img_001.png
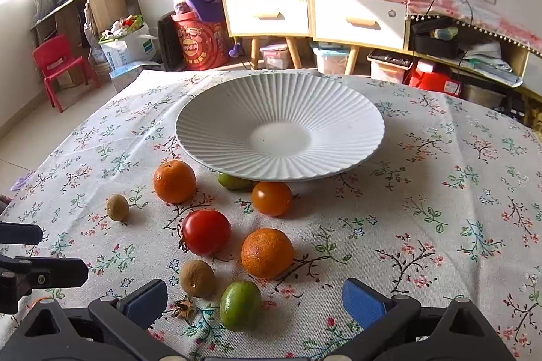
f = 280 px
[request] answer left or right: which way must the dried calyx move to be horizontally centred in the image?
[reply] Right.
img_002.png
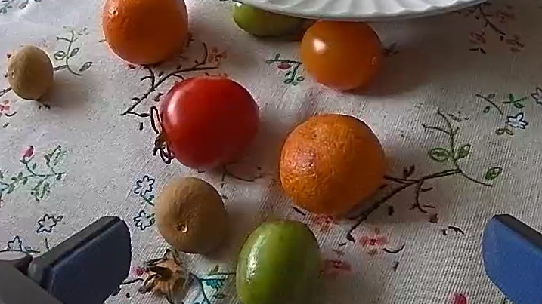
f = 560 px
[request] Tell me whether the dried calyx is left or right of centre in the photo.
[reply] Left.
